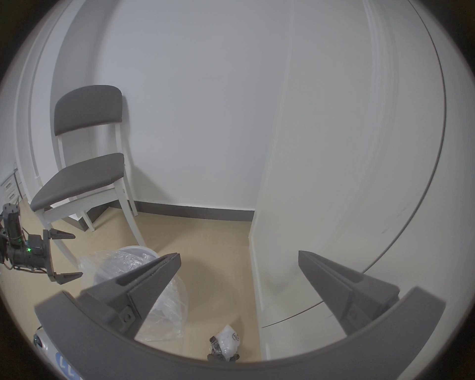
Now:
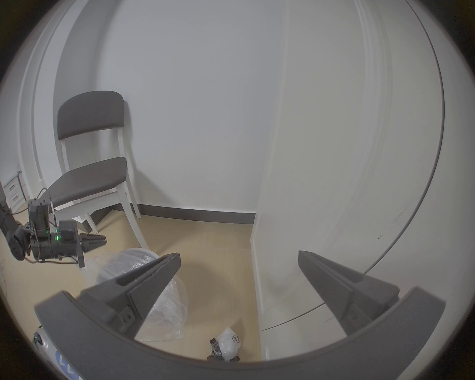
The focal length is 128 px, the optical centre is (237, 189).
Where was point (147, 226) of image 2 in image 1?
[144, 223]
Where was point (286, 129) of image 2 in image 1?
[288, 126]
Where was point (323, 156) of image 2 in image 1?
[328, 154]
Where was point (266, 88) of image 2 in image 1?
[267, 85]
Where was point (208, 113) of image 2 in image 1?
[207, 109]
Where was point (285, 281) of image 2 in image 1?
[287, 277]
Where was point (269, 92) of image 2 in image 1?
[269, 89]
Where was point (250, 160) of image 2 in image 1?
[249, 157]
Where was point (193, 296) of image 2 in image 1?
[191, 294]
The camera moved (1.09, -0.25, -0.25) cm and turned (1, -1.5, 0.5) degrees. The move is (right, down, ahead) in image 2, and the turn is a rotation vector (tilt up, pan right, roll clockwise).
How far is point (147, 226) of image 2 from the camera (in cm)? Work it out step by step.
In image 1: (144, 223)
Lens distortion: too large to triangulate
Depth by eye: about 69.1 cm
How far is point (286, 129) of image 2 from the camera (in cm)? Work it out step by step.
In image 1: (288, 126)
Lens distortion: too large to triangulate
Depth by eye: about 25.8 cm
